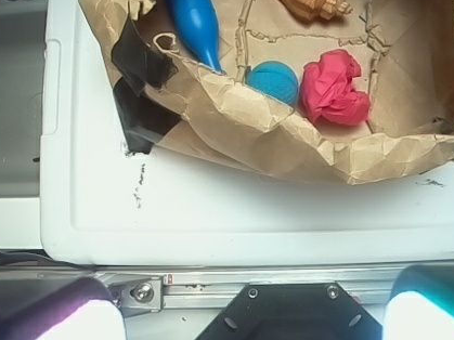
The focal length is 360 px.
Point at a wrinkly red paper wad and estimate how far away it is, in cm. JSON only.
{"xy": [335, 88], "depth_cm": 25.5}
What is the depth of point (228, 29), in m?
0.30
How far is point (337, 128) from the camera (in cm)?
28.5
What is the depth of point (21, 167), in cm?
29.0
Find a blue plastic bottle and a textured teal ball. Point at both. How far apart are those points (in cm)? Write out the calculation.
Blue plastic bottle: pixel (186, 3), depth: about 27.3 cm
Textured teal ball: pixel (272, 81), depth: about 26.4 cm
Difference in the image plane: about 9.1 cm
Depth difference = 27.3 - 26.4 = 0.9 cm
Distance = sqrt(difference in the image plane^2 + depth difference^2) = sqrt(9.1^2 + 0.9^2) = 9.1 cm
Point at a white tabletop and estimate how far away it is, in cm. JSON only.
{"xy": [284, 212], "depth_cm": 28.3}
